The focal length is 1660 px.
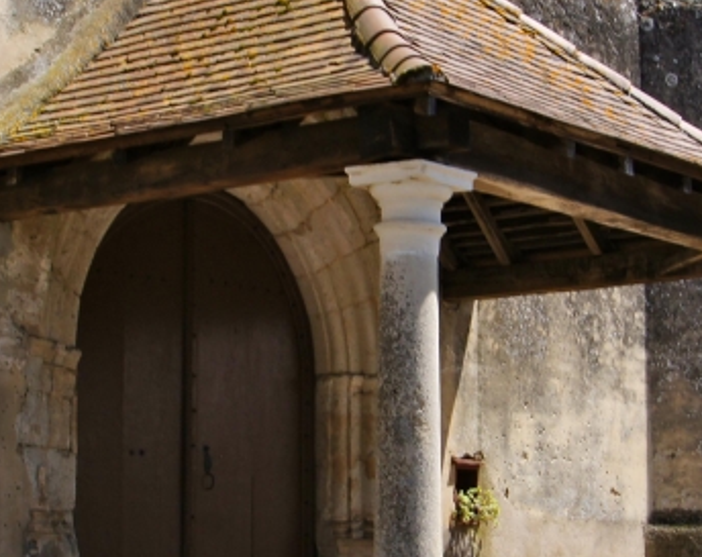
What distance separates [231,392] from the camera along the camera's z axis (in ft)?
31.7

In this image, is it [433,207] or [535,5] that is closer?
[433,207]

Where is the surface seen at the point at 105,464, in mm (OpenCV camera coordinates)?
(-1326, 1007, 9060)

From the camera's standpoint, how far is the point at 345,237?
10002 millimetres

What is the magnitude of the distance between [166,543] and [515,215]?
9.49 ft

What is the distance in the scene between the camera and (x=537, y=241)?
10.5m

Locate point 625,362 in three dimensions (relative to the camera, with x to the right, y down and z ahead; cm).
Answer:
(209, 64, 1252)

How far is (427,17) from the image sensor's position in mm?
8085

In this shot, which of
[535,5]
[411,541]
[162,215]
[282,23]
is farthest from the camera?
[535,5]

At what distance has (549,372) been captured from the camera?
11764 millimetres

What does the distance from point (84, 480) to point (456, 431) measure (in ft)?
9.47

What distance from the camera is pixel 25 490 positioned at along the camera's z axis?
837cm

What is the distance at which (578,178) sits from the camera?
7854 millimetres

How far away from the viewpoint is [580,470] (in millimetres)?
11962

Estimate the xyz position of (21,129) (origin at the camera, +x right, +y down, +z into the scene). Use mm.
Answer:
(-1603, -723, 8313)

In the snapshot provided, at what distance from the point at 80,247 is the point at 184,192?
1.20m

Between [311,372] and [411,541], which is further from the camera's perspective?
[311,372]

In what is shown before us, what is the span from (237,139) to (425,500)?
1859 millimetres

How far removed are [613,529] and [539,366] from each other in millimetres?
1485

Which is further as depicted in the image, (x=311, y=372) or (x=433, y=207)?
(x=311, y=372)

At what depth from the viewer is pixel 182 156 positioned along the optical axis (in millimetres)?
7673

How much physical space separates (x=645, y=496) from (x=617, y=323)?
1367 mm

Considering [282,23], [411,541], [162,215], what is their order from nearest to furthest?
[411,541]
[282,23]
[162,215]
